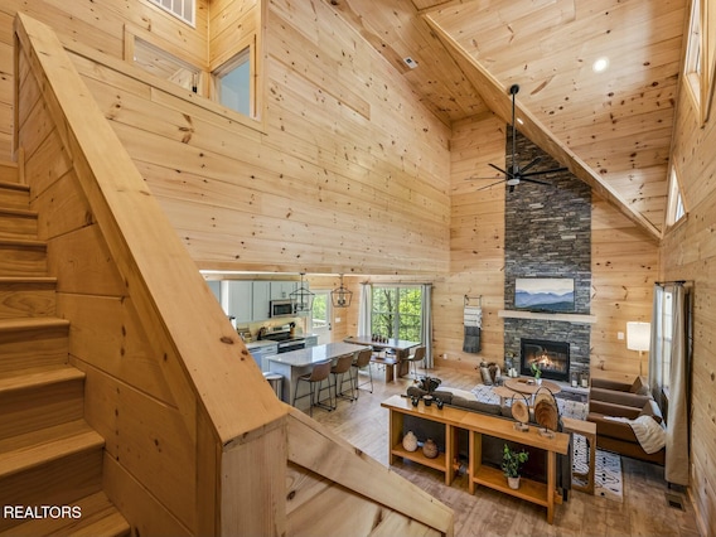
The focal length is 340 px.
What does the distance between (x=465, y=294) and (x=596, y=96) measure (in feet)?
16.8

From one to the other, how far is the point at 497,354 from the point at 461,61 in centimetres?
628

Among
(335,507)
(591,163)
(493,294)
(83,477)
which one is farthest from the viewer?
(493,294)

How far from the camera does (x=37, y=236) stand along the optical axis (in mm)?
1610

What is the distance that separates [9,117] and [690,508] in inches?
293

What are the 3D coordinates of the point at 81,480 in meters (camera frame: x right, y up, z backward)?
(-0.80, -0.61, -1.01)

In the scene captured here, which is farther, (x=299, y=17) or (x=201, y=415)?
(x=299, y=17)

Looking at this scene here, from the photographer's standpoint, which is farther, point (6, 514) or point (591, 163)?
point (591, 163)

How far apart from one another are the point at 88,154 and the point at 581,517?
16.0 ft

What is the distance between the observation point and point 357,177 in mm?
5070

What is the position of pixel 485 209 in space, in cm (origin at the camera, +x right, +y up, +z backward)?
(313, 143, -816)

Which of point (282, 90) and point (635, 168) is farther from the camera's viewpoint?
point (635, 168)

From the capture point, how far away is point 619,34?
3.76 meters

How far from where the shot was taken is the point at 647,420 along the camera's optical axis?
13.2ft

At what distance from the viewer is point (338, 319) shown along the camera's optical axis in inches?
429

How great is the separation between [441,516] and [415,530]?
0.62 feet

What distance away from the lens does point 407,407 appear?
432 cm

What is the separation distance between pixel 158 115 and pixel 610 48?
4.98m

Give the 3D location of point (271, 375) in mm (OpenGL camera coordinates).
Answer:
(-1439, -1788, -5760)

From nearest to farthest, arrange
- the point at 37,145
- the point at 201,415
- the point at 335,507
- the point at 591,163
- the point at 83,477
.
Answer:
the point at 201,415, the point at 335,507, the point at 83,477, the point at 37,145, the point at 591,163

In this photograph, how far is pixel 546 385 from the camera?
18.9 feet

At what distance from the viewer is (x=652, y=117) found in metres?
4.43

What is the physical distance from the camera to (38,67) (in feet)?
4.93
